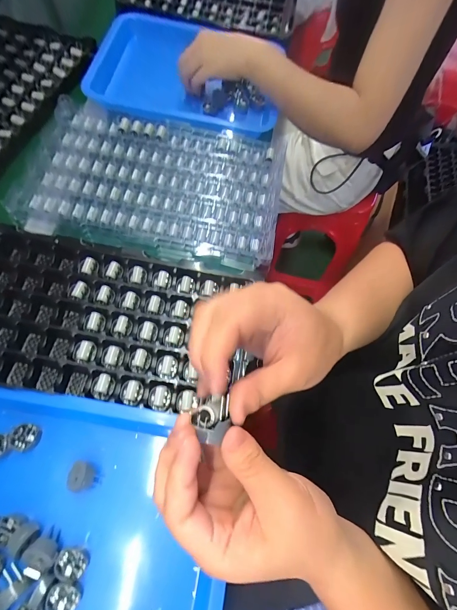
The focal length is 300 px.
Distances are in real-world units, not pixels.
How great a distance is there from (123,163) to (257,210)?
21.5cm

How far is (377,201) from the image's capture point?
0.868 metres

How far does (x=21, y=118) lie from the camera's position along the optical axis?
1.695 ft

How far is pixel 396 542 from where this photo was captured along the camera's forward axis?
0.203 meters

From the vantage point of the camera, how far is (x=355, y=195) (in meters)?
0.792

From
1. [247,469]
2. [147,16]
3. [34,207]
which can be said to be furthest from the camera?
[147,16]

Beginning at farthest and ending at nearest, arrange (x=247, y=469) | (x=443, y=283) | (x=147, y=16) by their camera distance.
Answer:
(x=147, y=16), (x=443, y=283), (x=247, y=469)

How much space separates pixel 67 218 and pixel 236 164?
0.267 m

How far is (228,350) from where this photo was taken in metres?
0.174

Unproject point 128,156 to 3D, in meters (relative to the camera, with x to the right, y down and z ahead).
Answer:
(-0.158, -0.229, 0.498)

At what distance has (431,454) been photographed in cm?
22.1

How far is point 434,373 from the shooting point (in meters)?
0.219

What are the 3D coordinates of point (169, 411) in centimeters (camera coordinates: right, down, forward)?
(-6.6, 12.1, 31.8)

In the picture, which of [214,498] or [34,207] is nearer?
[214,498]

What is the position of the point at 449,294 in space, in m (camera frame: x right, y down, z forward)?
(0.186, -0.007, 0.252)

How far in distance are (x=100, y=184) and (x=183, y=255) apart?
6.48 inches

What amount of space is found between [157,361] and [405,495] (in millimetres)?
273

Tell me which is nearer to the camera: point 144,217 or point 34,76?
point 144,217

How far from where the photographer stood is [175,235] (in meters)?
0.433

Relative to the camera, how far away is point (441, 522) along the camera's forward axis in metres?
0.183

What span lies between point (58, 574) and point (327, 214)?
879 millimetres

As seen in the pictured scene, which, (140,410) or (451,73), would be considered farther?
(451,73)

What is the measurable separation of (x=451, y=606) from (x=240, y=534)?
0.143 meters
